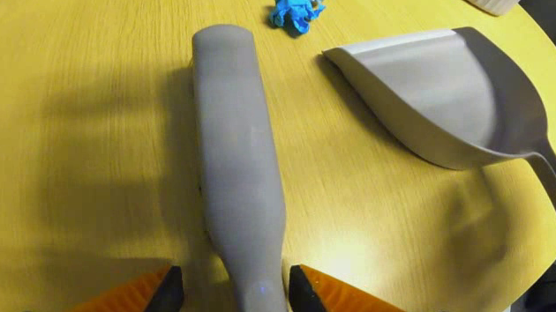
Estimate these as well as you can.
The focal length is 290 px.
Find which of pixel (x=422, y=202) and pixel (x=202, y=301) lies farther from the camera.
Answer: pixel (x=422, y=202)
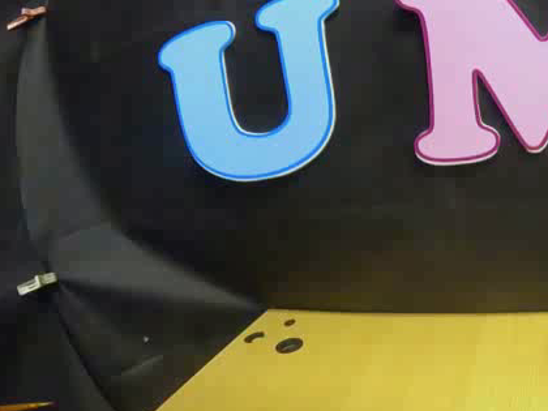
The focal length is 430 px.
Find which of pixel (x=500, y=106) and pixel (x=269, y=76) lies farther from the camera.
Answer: pixel (x=269, y=76)
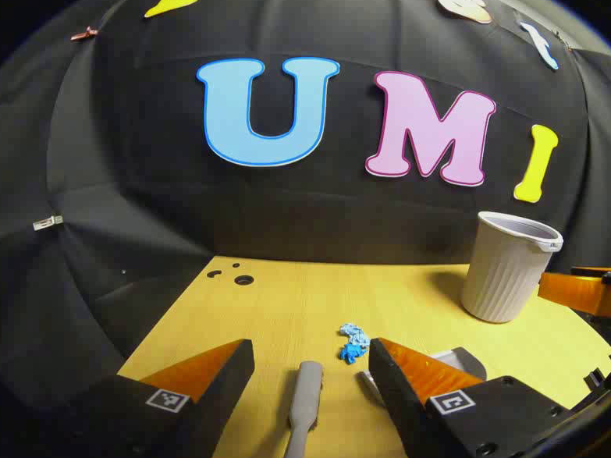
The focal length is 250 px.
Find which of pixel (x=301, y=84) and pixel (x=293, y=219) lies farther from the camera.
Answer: pixel (x=293, y=219)
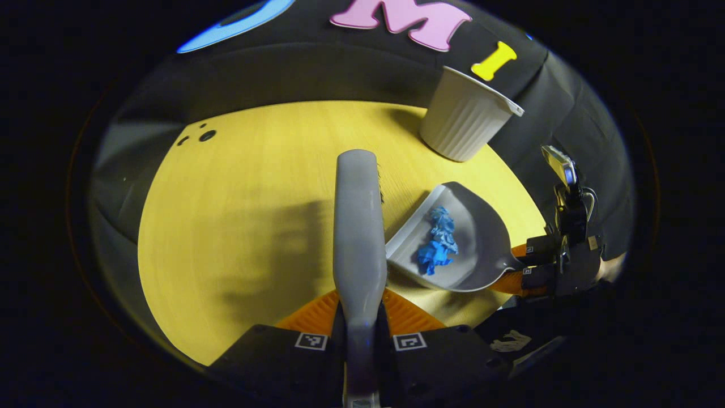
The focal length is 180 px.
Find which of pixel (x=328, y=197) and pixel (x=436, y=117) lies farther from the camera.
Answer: pixel (x=436, y=117)
